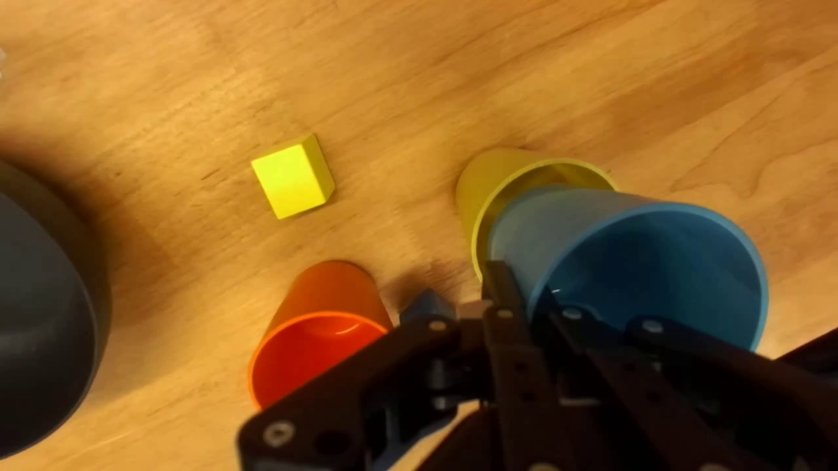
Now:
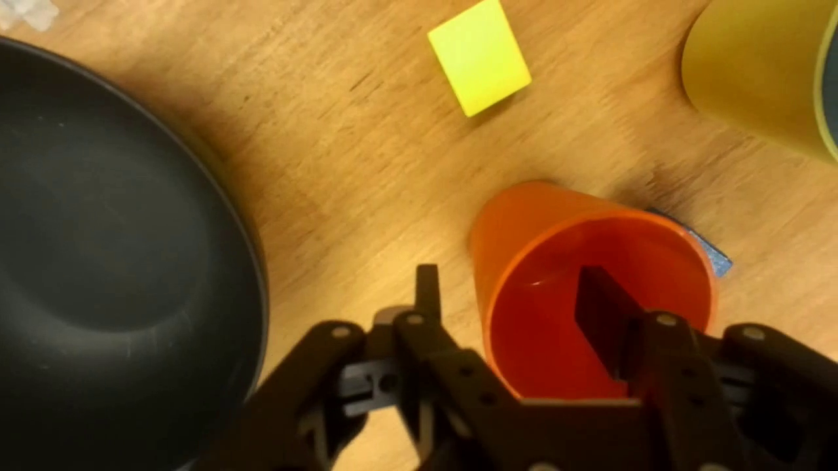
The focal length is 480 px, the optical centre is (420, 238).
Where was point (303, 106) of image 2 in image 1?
[163, 185]
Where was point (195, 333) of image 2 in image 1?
[55, 343]
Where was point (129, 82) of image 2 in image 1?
[25, 150]
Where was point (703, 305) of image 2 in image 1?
hidden
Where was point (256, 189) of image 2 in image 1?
[119, 239]
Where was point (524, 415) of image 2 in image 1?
on the gripper
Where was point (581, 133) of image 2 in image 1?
[377, 231]
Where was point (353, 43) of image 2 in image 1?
[207, 148]
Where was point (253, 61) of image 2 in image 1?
[126, 149]
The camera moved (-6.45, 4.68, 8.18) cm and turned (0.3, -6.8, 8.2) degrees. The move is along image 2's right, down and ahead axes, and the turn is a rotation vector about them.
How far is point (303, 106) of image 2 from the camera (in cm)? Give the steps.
Same point in image 1: (163, 185)
Lens distortion: small
Corrected for the turn = (163, 185) rotated by (-0.3, 6.8, -8.2) degrees = (228, 222)
Disparity in y = 222 - 106 = 116 px
Pixels from centre = 222 - 238 = -16 px
Depth = (focal length · move down - pixels from centre · move ahead) / disparity = (480 · 4.68 - (-16) · 8.18) / 116 = (2246.4 - (-130.88)) / 116 = 2377.28 / 116 = 20.5 cm
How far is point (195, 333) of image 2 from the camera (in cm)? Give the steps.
Same point in image 1: (55, 343)
Lens distortion: small
Corrected for the turn = (55, 343) rotated by (-0.3, 6.8, -8.2) degrees = (154, 381)
Disparity in y = 381 - 333 = 48 px
Pixels from centre = 381 - 238 = 143 px
Depth = (focal length · move down - pixels from centre · move ahead) / disparity = (480 · 4.68 - 143 · 8.18) / 48 = (2246.4 - 1169.74) / 48 = 1076.66 / 48 = 22.4 cm
